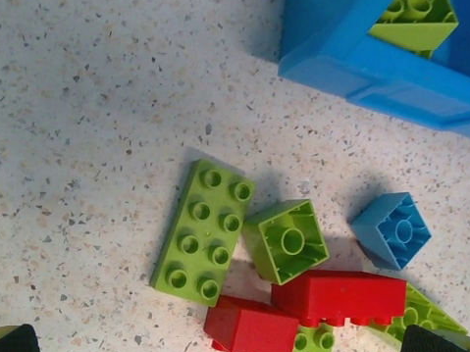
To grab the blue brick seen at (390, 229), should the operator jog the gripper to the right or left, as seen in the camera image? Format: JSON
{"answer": "right"}
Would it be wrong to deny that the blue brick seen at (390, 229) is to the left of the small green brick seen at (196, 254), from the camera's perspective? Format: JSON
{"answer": "no"}
